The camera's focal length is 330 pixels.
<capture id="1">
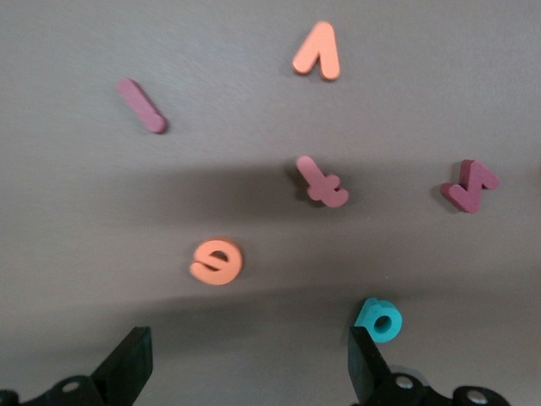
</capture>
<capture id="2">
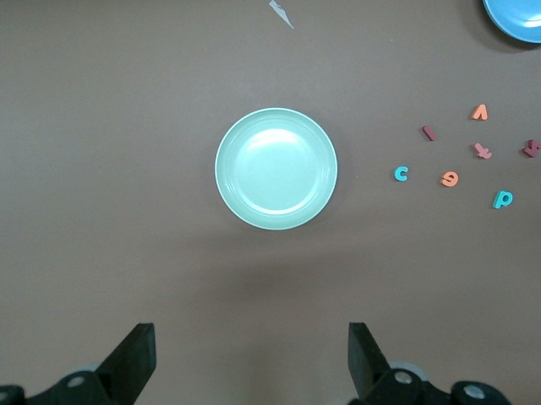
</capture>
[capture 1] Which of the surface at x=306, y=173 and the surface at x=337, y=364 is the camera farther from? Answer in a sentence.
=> I'd go with the surface at x=337, y=364.
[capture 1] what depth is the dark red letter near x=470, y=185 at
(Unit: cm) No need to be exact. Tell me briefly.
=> Approximately 18 cm.
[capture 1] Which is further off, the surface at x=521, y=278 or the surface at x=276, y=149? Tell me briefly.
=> The surface at x=521, y=278, by depth.
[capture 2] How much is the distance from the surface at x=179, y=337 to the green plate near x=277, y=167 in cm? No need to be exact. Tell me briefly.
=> 36 cm
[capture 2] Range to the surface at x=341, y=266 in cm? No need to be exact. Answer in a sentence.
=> That's 58 cm.
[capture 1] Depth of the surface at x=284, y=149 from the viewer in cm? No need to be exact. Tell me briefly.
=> 17 cm or so.
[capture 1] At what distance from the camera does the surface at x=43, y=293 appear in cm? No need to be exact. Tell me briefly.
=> Maybe 18 cm.
